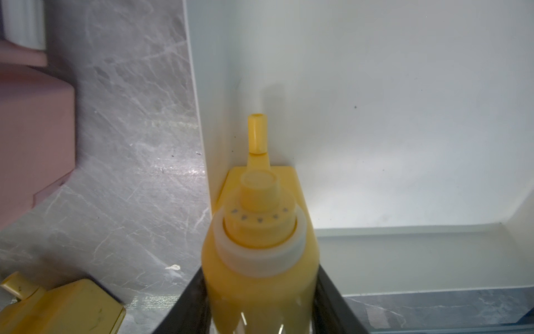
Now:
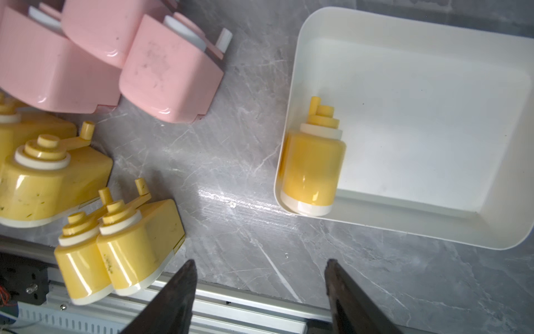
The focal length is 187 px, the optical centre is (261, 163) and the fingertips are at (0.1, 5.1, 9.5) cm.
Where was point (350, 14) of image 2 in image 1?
out of view
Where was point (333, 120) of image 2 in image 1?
[281, 227]
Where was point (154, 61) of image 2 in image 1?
out of view
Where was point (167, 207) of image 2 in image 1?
[81, 293]
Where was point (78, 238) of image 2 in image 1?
out of view
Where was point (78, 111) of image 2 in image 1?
out of view
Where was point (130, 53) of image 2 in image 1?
out of view
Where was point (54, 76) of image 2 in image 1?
out of view
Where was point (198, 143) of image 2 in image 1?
[89, 206]
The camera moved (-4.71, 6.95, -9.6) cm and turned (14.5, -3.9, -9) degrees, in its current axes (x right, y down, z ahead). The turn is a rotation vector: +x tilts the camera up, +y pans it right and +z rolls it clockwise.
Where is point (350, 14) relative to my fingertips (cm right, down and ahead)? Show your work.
Match in image 1: out of view, so can't triangulate
Depth ≈ 16.6 cm
Right of the camera ≈ 8.0 cm
Down from the camera ≈ -12.3 cm
Offset = (right, down, depth) - fingertips = (8.0, -12.3, 16.6) - (0.1, 5.1, 9.5) = (7.9, -17.4, 7.1) cm
Between the fingers? no
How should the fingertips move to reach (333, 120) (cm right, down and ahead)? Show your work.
Match in image 1: (281, 227)
Lens distortion: small
Corrected for the turn = (281, 227) rotated by (-14.5, 3.9, 9) degrees = (282, 291)
Parallax in y = 291 - 120 = 171 px
Pixels from centre = 291 - 163 = 128 px
Depth = (focal length · move down - pixels from centre · move ahead) / parallax = (187 · 6.95 - 128 · (-9.6)) / 171 = (1299.65 - (-1228.8)) / 171 = 2528.45 / 171 = 14.8 cm
Right of the camera ≈ 5.7 cm
Down from the camera ≈ -3.2 cm
Offset = (right, down, depth) - fingertips = (5.7, -3.2, 14.8) - (0.1, 5.1, 9.5) = (5.6, -8.3, 5.3) cm
Between the fingers? no
